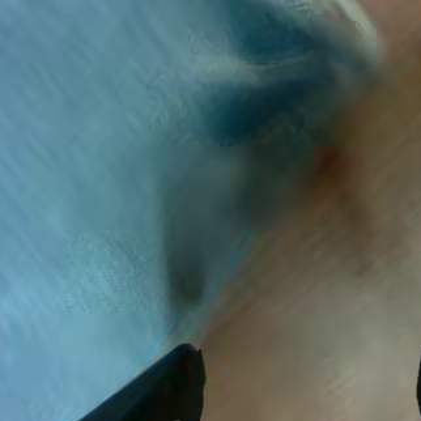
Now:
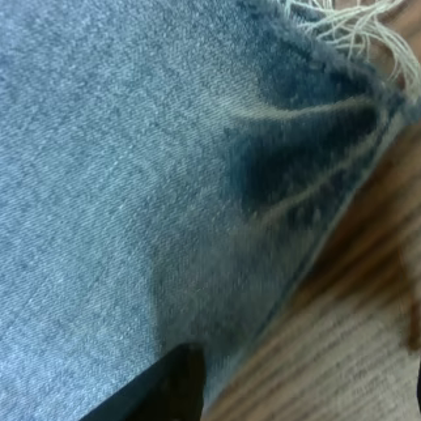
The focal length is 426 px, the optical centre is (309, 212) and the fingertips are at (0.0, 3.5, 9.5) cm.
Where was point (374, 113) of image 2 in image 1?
[334, 68]
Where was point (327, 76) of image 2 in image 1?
[290, 34]
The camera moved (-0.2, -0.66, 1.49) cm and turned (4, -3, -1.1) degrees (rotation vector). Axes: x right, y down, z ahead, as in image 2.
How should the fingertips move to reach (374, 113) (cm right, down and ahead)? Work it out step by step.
Match in image 1: (334, 68)
Lens distortion: small
Without the rotation = (334, 68) rotated by (-4, 3, 1.1) degrees = (358, 101)
Disparity in x = 358 − 374 = -16 px
Pixels from centre = 358 − 309 = 49 px
Depth = (focal length × move right − pixels from centre × move ahead) / disparity = (426 × (-0.2) − 49 × 1.49) / (-16) = (-85.2 − 73.01) / (-16) = -158.21 / (-16) = 9.9 cm
Right of the camera = (x − centre x) × depth / focal length = (374 − 309) × 9.9 / 426 = 1.5 cm
Down from the camera = (y − centre y) × depth / focal length = (113 − 212) × 9.9 / 426 = -2.3 cm
Offset = (right, down, depth) − fingertips = (1.5, -2.3, 9.9) − (0.0, 3.5, 9.5) = (1.5, -5.8, 0.4) cm
Between the fingers? no
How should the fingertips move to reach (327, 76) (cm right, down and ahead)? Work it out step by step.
Match in image 1: (290, 34)
Lens distortion: small, but the point shifts too little to triangulate reliably
Depth by eye ≈ 8.9 cm
Right of the camera = (x − centre x) × depth / focal length = (327 − 309) × 8.9 / 426 = 0.4 cm
Down from the camera = (y − centre y) × depth / focal length = (76 − 212) × 8.9 / 426 = -2.8 cm
Offset = (right, down, depth) − fingertips = (0.4, -2.8, 8.9) − (0.0, 3.5, 9.5) = (0.4, -6.3, -0.6) cm
Between the fingers? no
